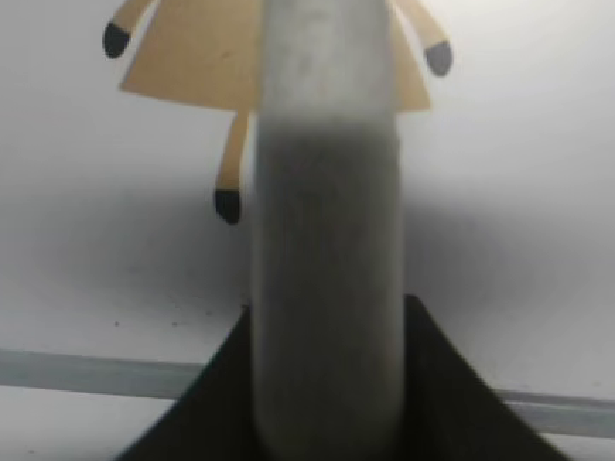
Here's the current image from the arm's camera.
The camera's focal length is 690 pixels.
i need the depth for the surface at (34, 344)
The camera is 16 cm from the surface at (34, 344).
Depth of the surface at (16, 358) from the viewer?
About 16 cm.
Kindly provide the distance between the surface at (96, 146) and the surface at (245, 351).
It's about 6 cm.
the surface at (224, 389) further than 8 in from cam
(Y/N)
N
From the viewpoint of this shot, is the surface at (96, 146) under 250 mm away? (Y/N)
Y
